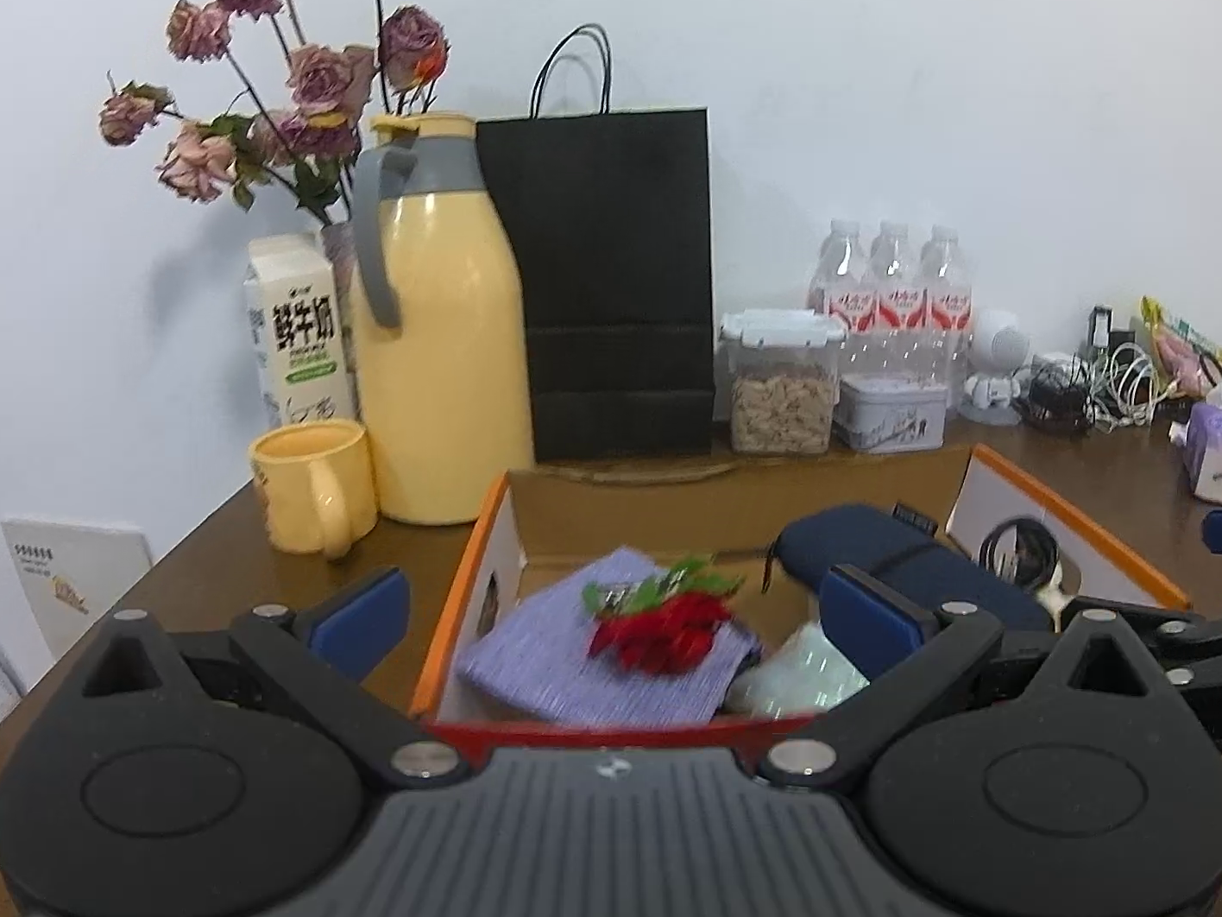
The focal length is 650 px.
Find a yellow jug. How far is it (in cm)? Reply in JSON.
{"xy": [437, 346], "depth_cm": 45.1}
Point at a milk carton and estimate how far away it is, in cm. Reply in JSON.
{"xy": [295, 335], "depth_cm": 52.4}
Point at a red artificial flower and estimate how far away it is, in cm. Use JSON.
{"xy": [664, 630], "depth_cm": 22.1}
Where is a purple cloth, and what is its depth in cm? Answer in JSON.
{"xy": [532, 630], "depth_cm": 25.6}
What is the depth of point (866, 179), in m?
0.66
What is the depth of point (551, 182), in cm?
56.4
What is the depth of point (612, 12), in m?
0.60
